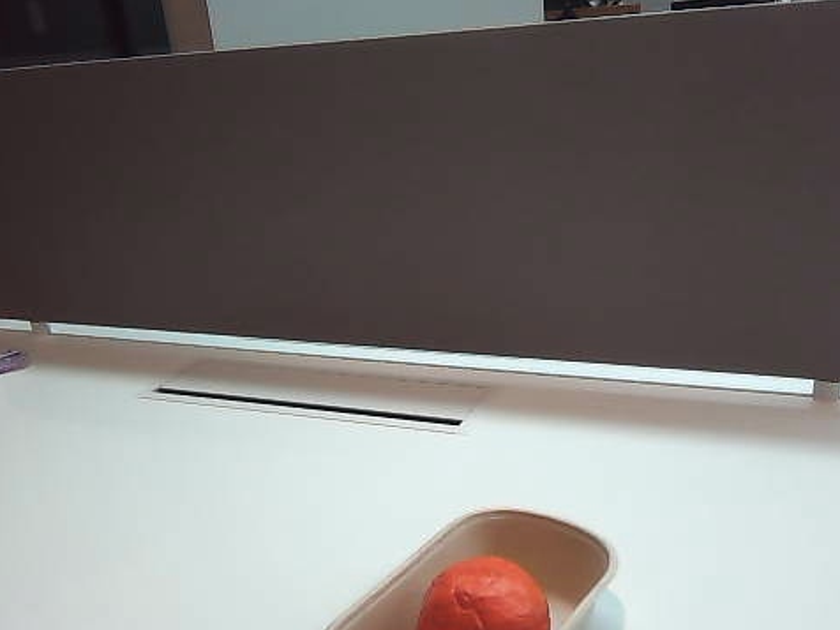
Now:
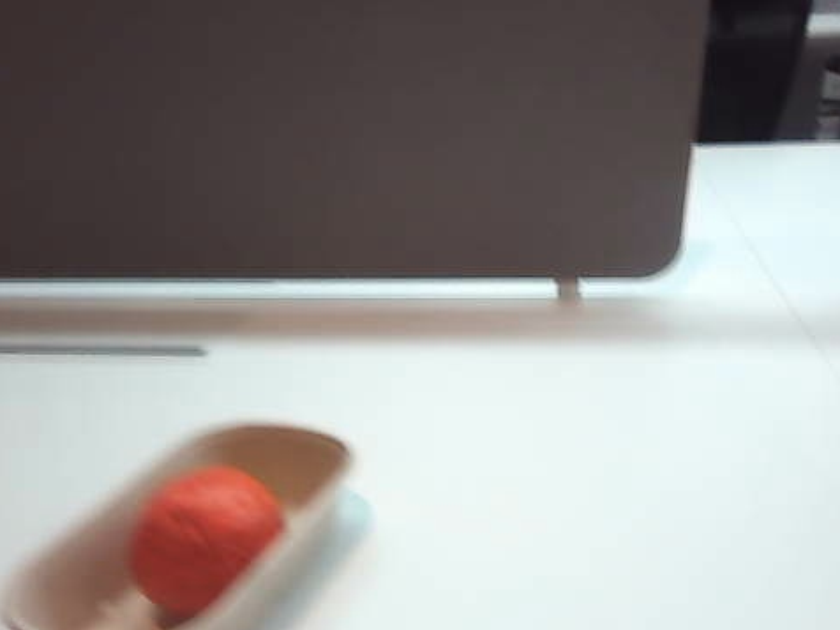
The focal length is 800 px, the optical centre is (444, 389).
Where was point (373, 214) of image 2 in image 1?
[627, 303]
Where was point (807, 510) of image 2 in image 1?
out of view
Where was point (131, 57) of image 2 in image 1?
[422, 158]
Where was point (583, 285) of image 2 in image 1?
out of view
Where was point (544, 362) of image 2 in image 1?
[800, 469]
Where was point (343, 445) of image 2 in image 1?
[603, 545]
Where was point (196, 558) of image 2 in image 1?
out of view
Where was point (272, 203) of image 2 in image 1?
[531, 289]
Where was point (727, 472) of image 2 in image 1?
out of view
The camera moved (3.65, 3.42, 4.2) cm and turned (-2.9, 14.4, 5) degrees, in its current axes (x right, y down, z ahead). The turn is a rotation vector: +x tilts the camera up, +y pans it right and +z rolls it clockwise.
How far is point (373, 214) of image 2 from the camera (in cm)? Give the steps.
In image 1: (627, 303)
Lens distortion: small
Corrected for the turn = (627, 303) rotated by (2.9, -14.4, -5) degrees = (414, 257)
Shift in y = 257 − 214 = 43 px
Pixels from centre = 257 − 389 = -132 px
Depth = (focal length × move down − pixels from centre × move ahead) ÷ shift = (800 × 3.42 − (-132) × 4.2) ÷ 43 = (2736 − (-554.4)) ÷ 43 = 3290.4 ÷ 43 = 76.5 cm
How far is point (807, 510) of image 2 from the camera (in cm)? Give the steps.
In image 1: out of view, so can't triangulate
Depth by eye ≈ 46.3 cm
